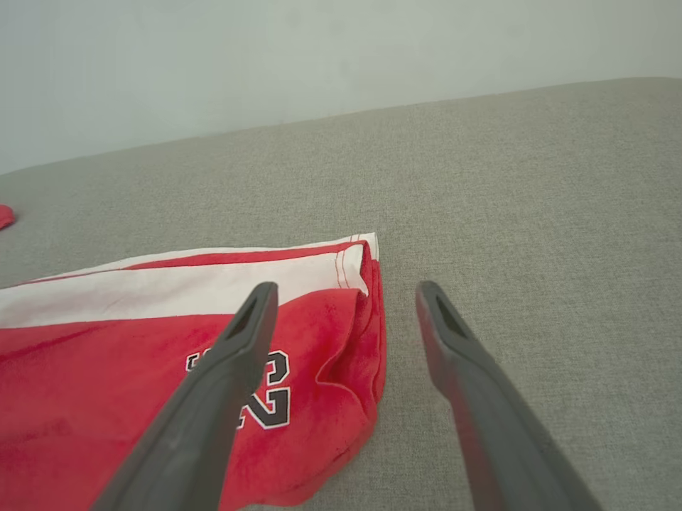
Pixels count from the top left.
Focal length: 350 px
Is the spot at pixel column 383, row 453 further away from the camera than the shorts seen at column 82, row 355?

No.

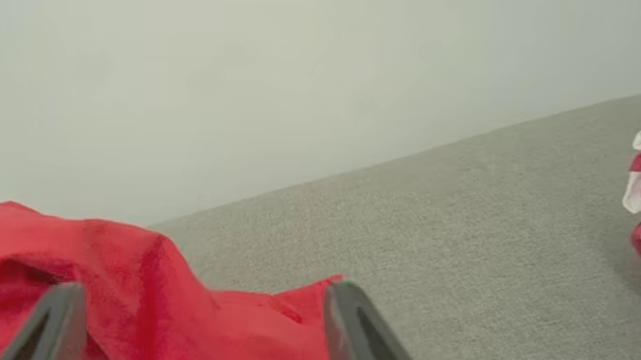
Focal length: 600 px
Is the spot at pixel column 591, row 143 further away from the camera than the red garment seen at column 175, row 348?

Yes.

